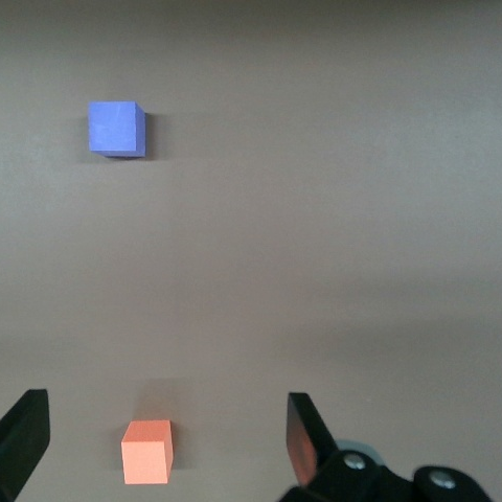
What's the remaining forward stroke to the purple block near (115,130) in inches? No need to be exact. 14
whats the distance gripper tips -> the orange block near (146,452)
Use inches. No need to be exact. 18
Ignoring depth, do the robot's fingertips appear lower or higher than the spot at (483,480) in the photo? higher
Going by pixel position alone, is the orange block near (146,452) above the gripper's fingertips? no
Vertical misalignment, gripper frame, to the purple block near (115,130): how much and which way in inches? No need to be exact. up 7
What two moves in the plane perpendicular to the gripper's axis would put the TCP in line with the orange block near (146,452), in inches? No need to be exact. left 2, down 10
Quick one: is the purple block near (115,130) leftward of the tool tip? yes
